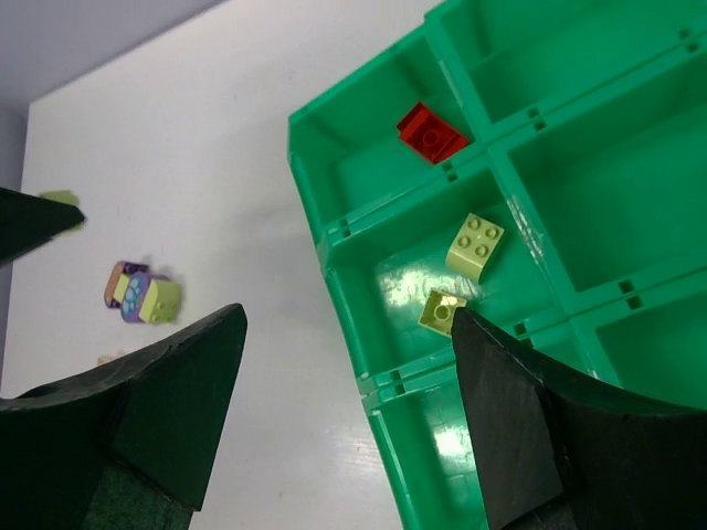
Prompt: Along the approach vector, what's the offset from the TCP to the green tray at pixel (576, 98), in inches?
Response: About 6.6 inches, forward only.

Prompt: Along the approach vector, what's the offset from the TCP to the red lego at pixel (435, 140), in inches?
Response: About 8.6 inches, forward only.

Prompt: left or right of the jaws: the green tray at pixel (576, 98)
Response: Easy: right.

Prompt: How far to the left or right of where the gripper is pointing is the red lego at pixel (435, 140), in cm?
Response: Best guess: 6.3 centimetres to the right.

